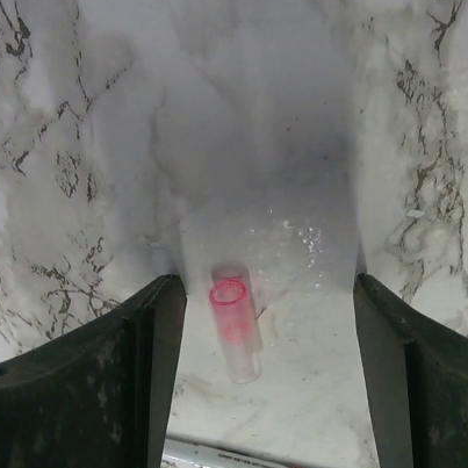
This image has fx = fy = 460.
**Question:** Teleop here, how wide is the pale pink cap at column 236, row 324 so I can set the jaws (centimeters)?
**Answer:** 1.4 cm

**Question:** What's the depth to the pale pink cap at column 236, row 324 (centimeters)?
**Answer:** 16.3 cm

